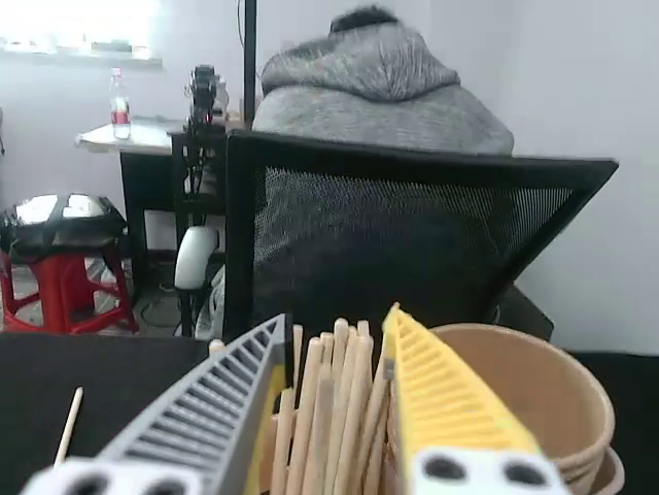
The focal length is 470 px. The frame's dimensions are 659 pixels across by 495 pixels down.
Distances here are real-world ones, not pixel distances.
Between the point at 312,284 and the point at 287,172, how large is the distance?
184 millimetres

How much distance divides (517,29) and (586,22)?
0.302 meters

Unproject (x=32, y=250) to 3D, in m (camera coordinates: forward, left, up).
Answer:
(1.332, 0.812, -0.022)

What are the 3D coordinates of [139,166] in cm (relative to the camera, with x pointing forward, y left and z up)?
(181.5, 69.4, 29.4)

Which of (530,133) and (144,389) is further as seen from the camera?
(530,133)

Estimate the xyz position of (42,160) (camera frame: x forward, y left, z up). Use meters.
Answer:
(1.972, 1.160, 0.345)

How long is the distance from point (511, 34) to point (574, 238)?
70.3cm

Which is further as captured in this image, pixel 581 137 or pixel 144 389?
pixel 581 137

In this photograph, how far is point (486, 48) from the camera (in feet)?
5.241

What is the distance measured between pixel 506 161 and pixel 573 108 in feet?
2.899

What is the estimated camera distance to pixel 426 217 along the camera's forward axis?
567 mm

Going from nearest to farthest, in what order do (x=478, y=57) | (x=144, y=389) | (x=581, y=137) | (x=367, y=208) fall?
(x=144, y=389)
(x=367, y=208)
(x=581, y=137)
(x=478, y=57)

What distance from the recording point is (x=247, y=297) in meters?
0.615

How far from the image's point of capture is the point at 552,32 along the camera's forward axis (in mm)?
1282

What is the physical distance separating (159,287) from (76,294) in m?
0.360

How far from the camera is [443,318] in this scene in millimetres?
700

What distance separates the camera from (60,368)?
0.436 metres

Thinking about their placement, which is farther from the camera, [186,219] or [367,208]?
[186,219]

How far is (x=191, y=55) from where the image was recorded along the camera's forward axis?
187.4cm

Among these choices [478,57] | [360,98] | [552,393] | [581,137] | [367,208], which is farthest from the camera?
[478,57]

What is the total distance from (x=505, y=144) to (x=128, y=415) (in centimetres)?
67.2

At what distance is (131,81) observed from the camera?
6.223 feet

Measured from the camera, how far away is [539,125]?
1326mm
